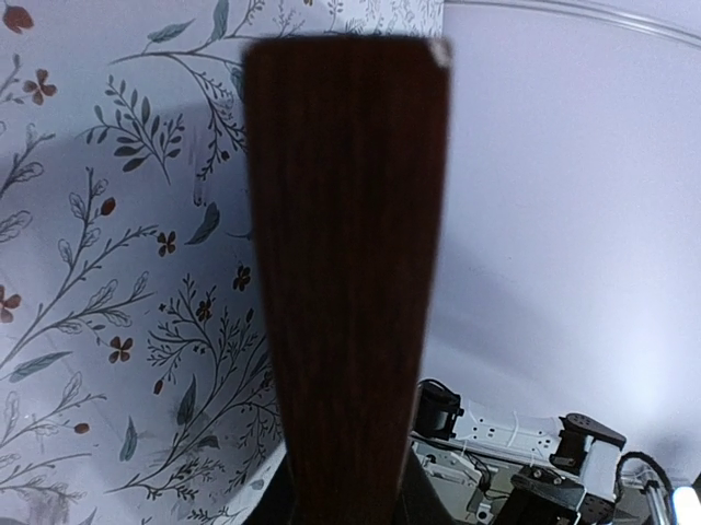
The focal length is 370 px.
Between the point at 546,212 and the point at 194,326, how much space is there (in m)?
0.687

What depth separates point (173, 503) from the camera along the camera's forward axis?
0.185 meters

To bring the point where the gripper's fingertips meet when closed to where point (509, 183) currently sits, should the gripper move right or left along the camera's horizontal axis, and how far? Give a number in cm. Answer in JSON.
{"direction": "right", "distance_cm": 32.1}

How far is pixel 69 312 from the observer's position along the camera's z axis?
11.8cm

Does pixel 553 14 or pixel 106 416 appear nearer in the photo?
pixel 106 416

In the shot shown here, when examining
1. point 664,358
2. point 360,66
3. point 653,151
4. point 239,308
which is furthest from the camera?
point 664,358

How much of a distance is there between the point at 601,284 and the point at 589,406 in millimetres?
298

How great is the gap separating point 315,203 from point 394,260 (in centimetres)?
1.1

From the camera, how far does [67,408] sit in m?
0.118

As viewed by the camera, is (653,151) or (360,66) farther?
(653,151)

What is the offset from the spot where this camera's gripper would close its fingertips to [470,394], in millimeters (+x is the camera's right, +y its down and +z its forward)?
(290, 272, 716)

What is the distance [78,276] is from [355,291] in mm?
129

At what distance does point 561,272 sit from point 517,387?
288 mm

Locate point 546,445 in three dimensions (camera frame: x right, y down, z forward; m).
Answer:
(0.333, 0.316, 0.511)

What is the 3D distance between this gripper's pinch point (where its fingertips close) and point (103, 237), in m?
0.120

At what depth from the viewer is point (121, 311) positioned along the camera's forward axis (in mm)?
143

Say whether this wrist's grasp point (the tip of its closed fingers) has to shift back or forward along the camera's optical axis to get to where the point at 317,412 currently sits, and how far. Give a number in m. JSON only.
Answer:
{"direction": "back", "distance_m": 0.041}

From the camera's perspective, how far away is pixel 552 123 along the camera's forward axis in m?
0.622

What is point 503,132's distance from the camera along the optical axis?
66.5cm

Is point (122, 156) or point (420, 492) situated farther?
point (122, 156)

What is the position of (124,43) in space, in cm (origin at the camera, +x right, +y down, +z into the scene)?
(-8.8, -8.5, 11.3)

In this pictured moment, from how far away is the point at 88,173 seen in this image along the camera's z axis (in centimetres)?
11.6

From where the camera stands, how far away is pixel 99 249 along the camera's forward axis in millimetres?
127

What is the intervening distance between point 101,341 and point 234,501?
20.6 cm

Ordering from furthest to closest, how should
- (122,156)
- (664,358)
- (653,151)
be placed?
(664,358)
(653,151)
(122,156)

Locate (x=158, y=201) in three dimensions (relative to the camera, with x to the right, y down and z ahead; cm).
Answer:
(-8.5, -2.5, 15.2)

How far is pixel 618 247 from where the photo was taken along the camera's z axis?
619mm
